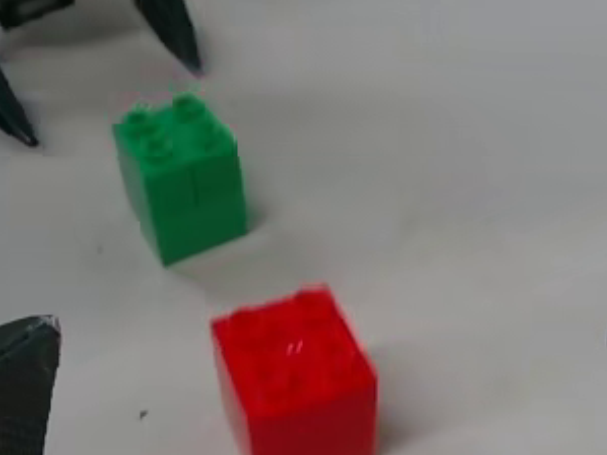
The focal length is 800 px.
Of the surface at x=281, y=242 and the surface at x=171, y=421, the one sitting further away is the surface at x=281, y=242.
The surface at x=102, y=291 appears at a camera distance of 24 cm.
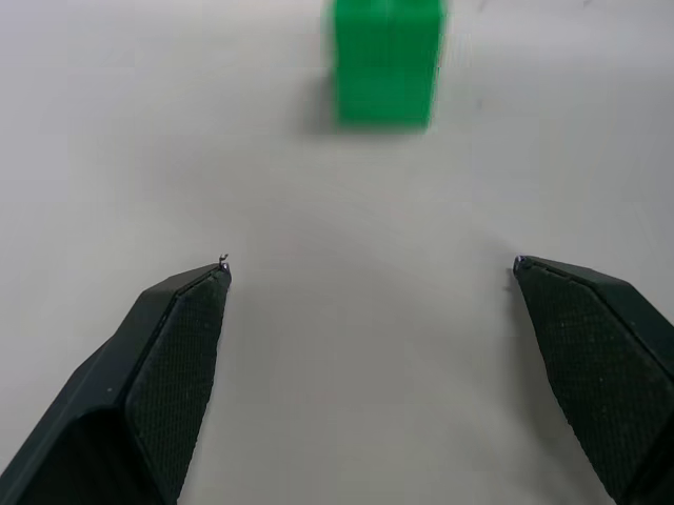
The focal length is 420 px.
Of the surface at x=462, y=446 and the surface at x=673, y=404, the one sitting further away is the surface at x=462, y=446.
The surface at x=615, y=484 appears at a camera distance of 7 cm.
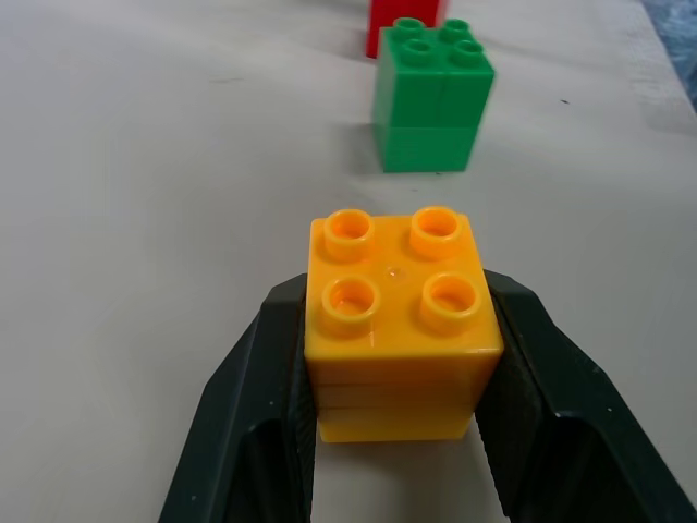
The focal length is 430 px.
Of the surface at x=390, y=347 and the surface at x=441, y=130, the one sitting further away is the surface at x=441, y=130.
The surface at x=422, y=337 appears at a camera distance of 7 cm.
